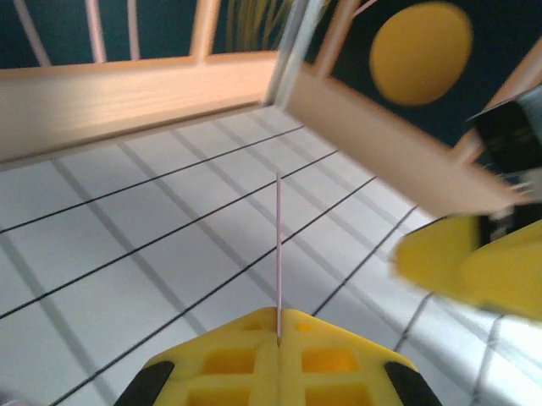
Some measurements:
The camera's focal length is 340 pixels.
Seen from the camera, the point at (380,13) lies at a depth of 25.4 in.
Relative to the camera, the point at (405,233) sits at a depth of 23.4 in.
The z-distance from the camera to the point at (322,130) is 31.7 in.
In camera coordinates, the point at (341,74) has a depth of 28.9 in.
